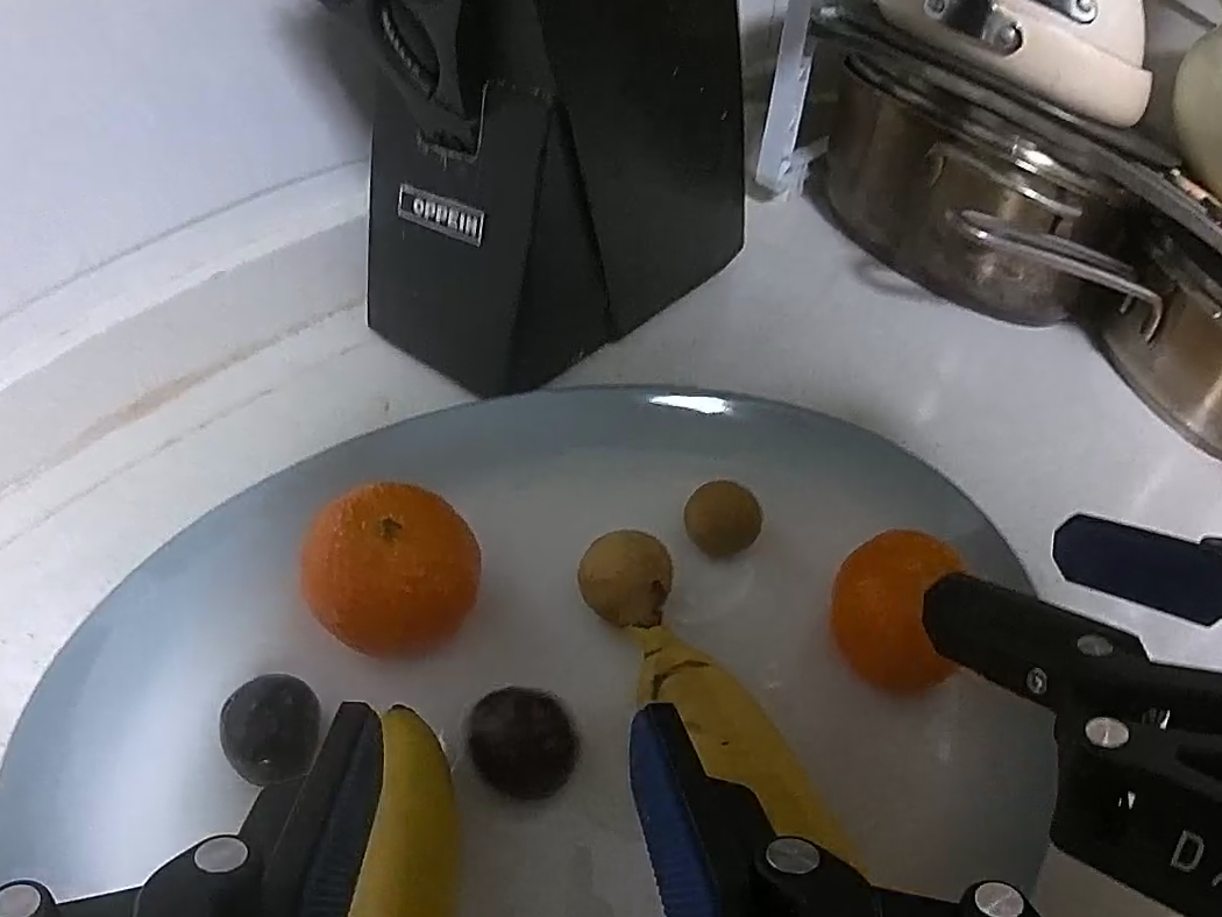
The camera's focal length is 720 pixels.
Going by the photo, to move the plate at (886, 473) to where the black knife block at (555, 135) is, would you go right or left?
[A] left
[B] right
A
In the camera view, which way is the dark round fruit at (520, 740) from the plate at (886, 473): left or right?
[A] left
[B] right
A
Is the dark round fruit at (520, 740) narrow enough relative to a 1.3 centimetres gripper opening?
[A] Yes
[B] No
B
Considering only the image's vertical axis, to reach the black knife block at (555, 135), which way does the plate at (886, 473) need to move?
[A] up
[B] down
A
